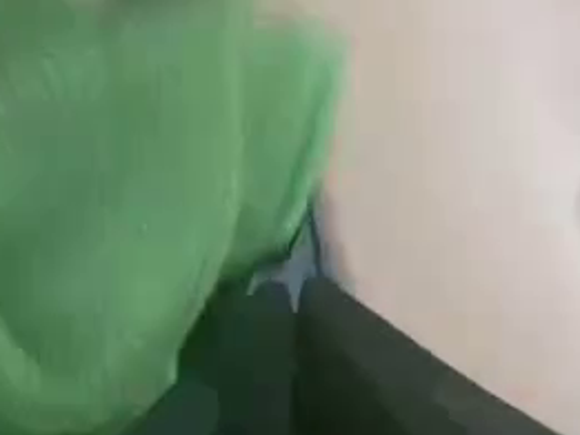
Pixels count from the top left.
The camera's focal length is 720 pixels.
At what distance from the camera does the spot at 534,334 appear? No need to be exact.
18 cm
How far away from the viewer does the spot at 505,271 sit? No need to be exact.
18 cm
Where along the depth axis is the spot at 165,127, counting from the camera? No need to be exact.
12 cm
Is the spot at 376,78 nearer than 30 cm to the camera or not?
Yes
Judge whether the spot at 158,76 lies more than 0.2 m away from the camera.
No
